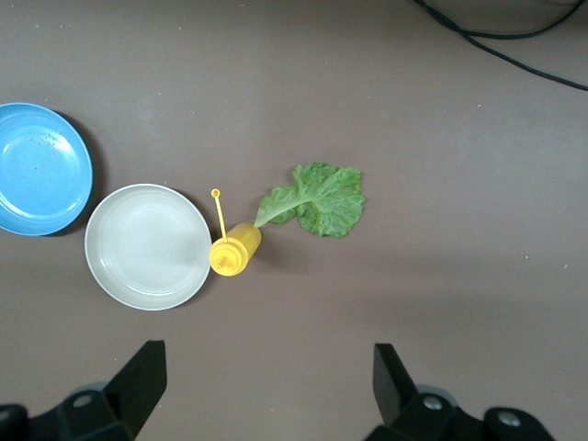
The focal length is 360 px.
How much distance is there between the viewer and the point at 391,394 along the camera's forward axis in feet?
0.39

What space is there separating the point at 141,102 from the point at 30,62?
0.580 feet

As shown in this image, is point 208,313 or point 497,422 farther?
point 208,313

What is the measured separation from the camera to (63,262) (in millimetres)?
575

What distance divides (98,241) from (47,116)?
0.656 feet

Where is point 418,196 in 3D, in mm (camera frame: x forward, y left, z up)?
(553, -190, 41)

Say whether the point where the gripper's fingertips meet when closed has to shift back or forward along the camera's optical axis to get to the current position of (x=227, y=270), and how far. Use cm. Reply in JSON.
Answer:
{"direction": "forward", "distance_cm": 25.5}

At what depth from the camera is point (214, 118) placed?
1.775 ft

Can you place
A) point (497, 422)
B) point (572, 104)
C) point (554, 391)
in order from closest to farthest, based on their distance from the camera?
point (497, 422) → point (572, 104) → point (554, 391)

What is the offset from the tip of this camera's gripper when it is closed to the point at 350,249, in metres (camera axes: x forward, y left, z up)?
(0.402, -0.097, 0.016)

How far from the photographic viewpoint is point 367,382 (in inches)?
23.46

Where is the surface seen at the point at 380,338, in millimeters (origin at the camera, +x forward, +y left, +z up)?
(585, -139, -192)

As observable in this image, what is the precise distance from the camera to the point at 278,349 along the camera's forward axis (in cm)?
59.1

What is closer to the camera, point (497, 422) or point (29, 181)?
point (497, 422)

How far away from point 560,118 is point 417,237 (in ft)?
0.91

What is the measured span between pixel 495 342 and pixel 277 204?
1.393ft

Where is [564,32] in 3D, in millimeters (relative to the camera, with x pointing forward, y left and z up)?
(516, -392, 277)

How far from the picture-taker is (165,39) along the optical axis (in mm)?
526

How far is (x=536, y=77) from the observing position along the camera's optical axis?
0.53 m

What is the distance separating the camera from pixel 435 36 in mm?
519

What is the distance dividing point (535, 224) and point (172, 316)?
0.60 meters

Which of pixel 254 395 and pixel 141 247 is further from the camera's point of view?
pixel 254 395

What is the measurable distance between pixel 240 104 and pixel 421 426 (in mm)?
515

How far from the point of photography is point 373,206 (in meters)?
0.56

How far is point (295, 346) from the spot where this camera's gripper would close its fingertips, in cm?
45.1

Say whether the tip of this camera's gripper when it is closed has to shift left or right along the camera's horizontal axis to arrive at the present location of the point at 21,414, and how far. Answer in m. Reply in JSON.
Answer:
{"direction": "left", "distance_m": 0.072}

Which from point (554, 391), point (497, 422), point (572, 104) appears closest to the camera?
point (497, 422)
